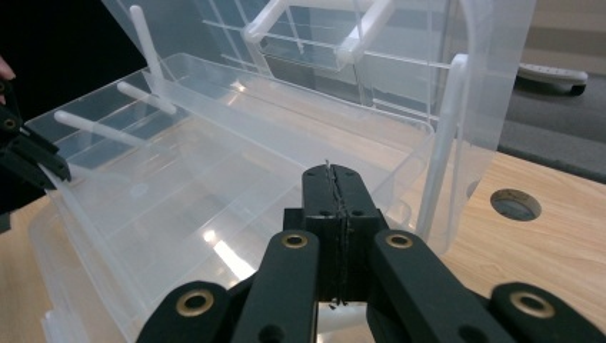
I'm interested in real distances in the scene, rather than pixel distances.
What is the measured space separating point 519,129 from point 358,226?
1620 millimetres

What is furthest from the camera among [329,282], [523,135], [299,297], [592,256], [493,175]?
[523,135]

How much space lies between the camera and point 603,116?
53.25 inches

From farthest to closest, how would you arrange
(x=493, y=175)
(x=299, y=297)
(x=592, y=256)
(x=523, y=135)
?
(x=523, y=135)
(x=493, y=175)
(x=592, y=256)
(x=299, y=297)

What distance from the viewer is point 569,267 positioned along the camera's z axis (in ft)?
0.95

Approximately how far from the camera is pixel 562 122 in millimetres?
1367

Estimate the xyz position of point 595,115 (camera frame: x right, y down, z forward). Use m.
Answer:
(1.301, -0.250, 1.372)

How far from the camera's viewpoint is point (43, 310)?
0.33 meters

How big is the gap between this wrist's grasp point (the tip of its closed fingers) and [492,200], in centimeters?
33.0

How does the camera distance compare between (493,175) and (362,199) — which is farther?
(493,175)

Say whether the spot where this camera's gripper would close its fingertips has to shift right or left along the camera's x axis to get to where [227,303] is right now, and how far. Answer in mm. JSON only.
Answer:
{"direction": "left", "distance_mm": 22}

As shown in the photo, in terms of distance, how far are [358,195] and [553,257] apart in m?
0.32

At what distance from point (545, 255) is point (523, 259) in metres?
0.02

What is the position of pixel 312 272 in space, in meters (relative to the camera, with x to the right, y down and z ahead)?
(0.002, 0.020, 0.062)

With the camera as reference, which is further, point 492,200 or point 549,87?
point 549,87

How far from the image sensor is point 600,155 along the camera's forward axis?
119.7 centimetres

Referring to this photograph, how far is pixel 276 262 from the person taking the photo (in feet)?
0.21

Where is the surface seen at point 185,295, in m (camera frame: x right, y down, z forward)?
(-0.022, 0.023, 0.058)

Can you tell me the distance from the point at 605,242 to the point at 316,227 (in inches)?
14.65

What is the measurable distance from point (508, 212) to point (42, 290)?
21.21 inches

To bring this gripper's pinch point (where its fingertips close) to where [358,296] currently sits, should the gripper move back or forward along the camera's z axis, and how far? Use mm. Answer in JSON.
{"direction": "back", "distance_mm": 26}

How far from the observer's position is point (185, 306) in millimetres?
55

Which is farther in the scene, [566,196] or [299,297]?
[566,196]

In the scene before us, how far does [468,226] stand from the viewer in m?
0.34

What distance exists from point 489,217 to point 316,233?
1.096 feet

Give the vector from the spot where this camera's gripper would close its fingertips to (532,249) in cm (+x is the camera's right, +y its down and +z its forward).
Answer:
(22.2, 7.2, 19.7)

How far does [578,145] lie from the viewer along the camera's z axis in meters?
1.25
